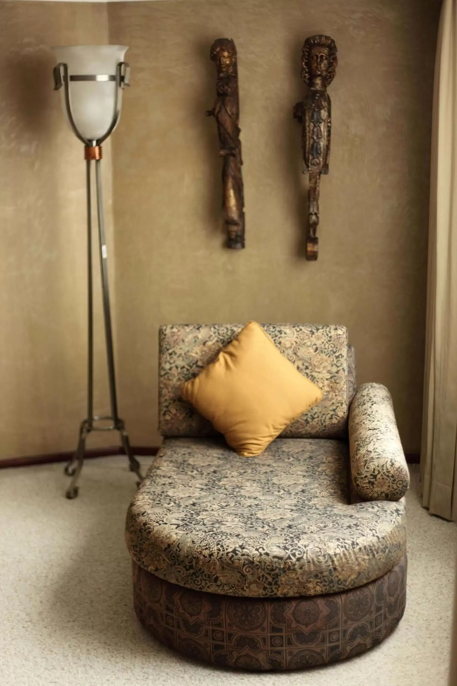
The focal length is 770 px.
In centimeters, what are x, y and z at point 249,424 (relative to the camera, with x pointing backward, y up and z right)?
(-293, -31, 8)

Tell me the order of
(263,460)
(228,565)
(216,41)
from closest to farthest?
(228,565), (263,460), (216,41)

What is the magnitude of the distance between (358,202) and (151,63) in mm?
1212

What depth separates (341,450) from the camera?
303 cm

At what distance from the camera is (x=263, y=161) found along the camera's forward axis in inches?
148

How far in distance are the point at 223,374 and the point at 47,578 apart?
1009 mm

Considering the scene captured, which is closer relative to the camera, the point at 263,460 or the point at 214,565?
the point at 214,565

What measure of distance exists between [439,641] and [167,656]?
0.86m

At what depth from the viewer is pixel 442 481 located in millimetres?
3348

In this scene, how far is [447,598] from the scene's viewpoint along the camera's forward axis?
269 cm

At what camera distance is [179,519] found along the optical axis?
93.7 inches

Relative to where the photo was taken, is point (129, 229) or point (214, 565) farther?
point (129, 229)

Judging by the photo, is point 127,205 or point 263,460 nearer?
point 263,460

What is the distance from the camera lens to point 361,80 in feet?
12.0

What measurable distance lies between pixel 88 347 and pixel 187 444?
0.93 metres

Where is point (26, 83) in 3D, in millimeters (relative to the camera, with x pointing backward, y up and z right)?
(-3699, 1243, -970)

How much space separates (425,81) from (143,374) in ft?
6.55

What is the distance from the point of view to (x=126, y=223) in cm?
391

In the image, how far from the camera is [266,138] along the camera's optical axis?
147 inches

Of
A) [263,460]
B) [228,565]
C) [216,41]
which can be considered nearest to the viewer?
[228,565]

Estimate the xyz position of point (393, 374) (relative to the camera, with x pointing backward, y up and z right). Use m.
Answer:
(-3.89, -0.16, 0.83)

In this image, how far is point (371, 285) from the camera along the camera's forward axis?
383 centimetres

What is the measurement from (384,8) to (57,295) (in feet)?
6.87
